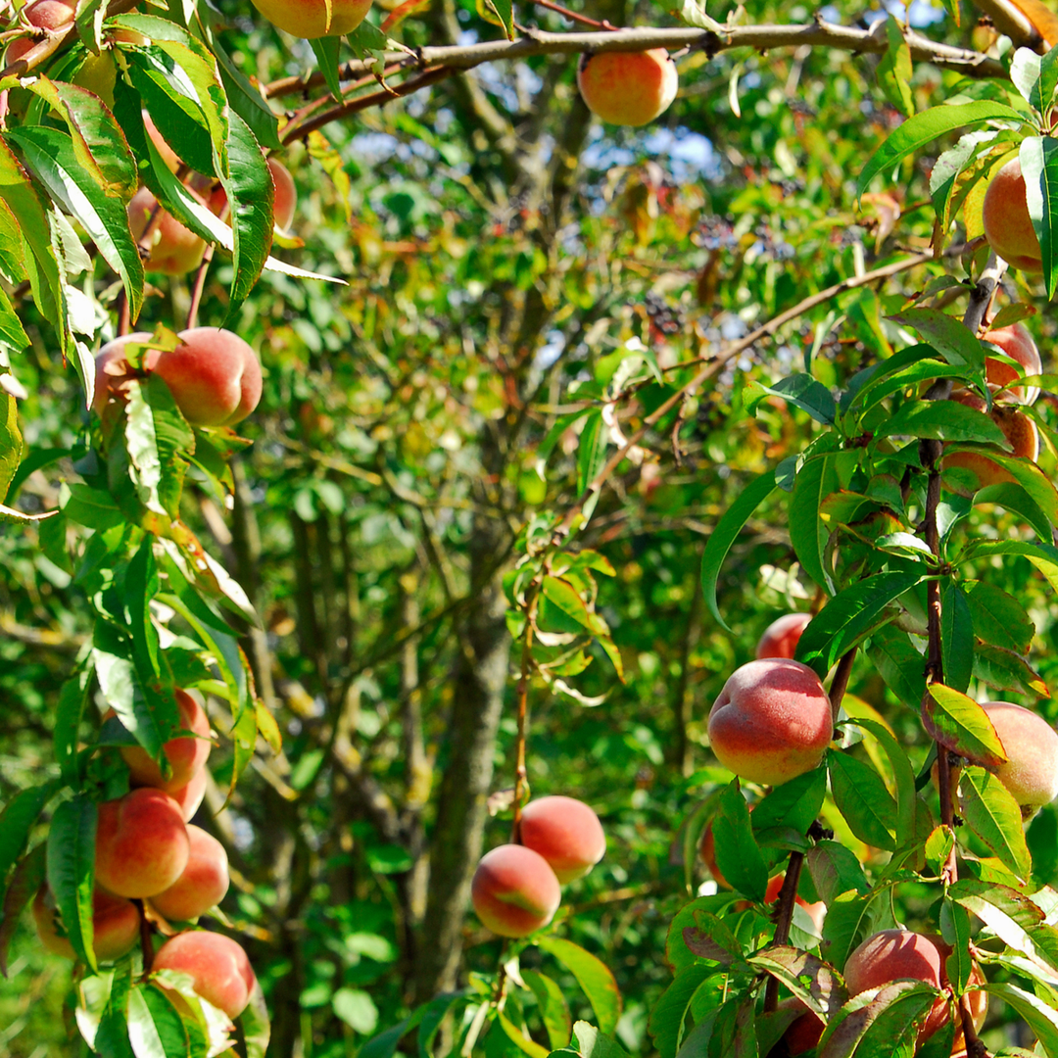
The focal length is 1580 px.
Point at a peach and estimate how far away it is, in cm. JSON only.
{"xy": [770, 722], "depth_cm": 82.2}
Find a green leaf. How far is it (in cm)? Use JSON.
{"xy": [73, 871], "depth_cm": 95.2}
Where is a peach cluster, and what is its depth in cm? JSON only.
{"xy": [188, 373], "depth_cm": 101.5}
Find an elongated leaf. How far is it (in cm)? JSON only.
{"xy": [930, 131], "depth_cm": 86.9}
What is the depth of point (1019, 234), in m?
0.885
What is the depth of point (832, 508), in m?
0.882
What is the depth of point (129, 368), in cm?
99.9
